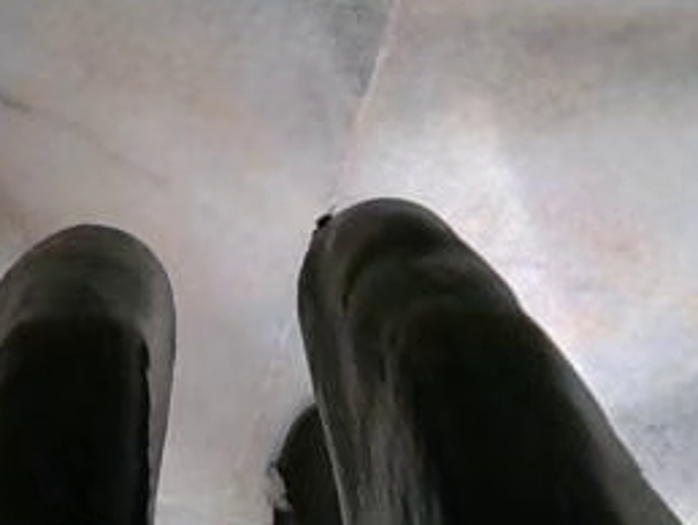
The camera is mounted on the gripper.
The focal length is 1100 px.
(1) What's the range from the camera to the point at (282,407)? [centimeters] Leave out the unit.
Solution: 61.9
(2) What's the straight distance from the point at (201,169) over to the point at (504,90)? [centimeters] Leave out the unit.
Solution: 17.0
(3) is the camera less than 30 cm away from the point at (12,9)
Solution: No
(4) Depth reading at the point at (515,96)? [centimeters] Leave out the unit.
Solution: 62.1
(5) Distance of the point at (504,90) from the lens? [centimeters] Leave out the unit.
Solution: 62.1
(6) How far is the point at (271,472) from where the picture was taken? [centimeters] Leave out the unit.
Solution: 61.7
(7) Between the point at (271,472) and the point at (431,142), what's the distance? [centimeters] Leave out the unit.
Solution: 20.4
